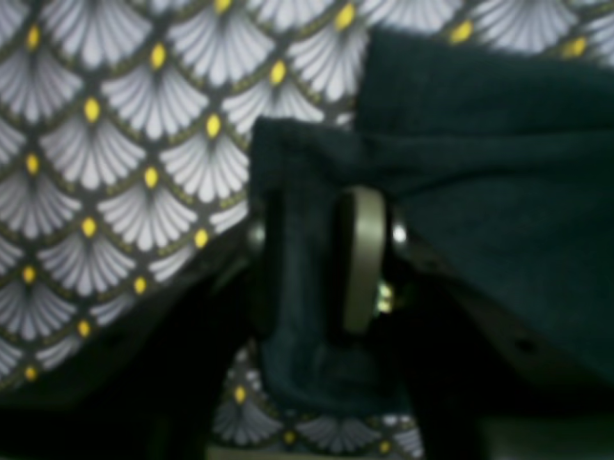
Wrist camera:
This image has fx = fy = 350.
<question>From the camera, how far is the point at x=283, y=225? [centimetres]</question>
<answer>around 11.0 cm</answer>
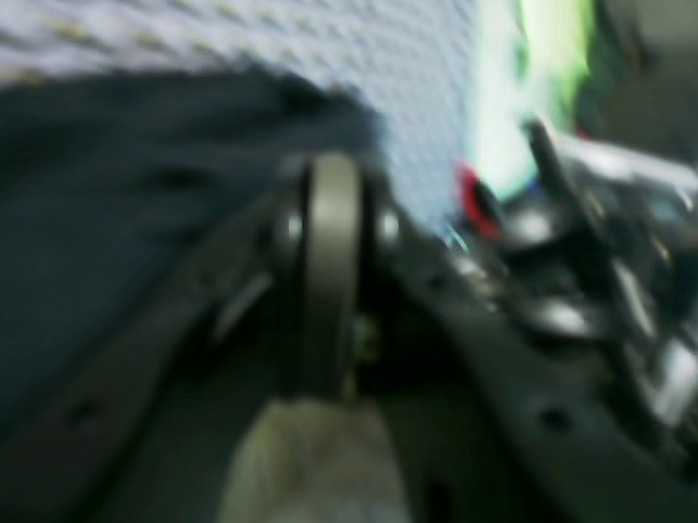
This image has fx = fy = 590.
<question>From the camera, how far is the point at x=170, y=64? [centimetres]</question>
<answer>around 26.1 cm</answer>
